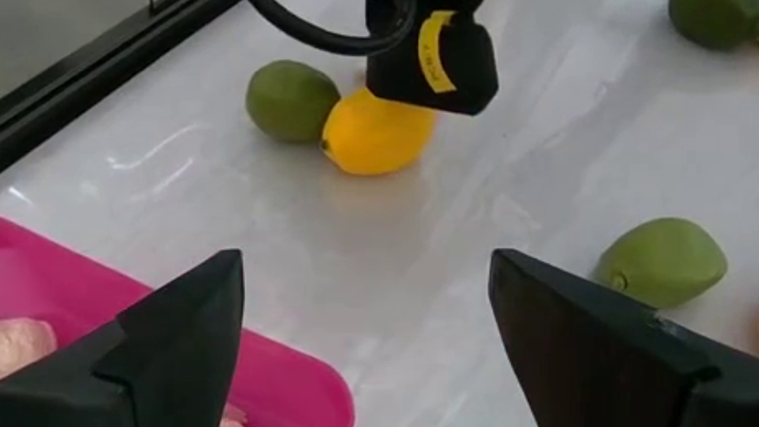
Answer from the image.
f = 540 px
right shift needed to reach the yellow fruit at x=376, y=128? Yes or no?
Yes
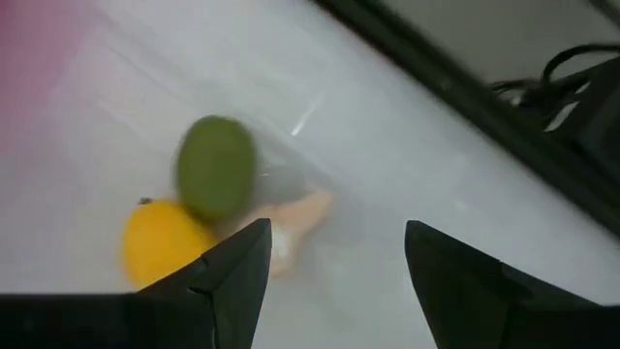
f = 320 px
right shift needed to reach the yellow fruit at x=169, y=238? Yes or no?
No
